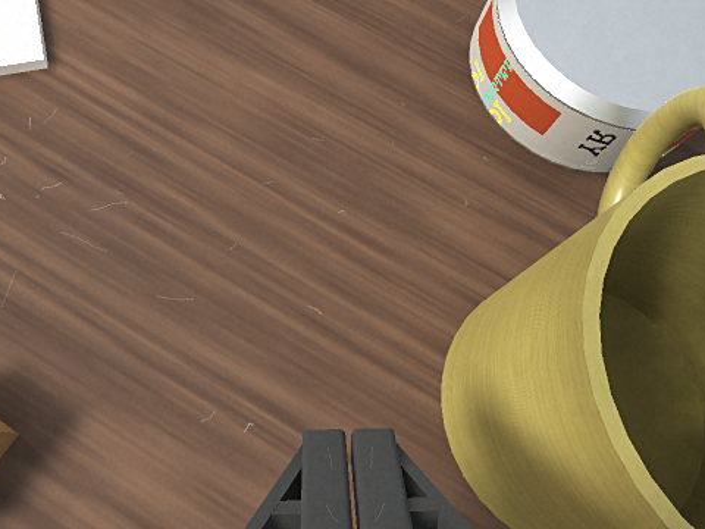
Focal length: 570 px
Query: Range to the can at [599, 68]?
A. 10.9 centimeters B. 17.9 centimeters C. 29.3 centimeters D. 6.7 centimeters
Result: B
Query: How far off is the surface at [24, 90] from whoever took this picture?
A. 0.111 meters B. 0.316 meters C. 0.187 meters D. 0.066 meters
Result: C
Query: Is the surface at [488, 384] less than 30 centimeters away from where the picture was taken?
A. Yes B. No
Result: A
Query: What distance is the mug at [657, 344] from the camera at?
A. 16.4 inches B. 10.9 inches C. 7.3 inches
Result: C
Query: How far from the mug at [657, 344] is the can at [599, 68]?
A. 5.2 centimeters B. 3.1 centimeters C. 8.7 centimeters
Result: C
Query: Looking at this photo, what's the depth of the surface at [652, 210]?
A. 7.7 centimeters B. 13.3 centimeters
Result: B
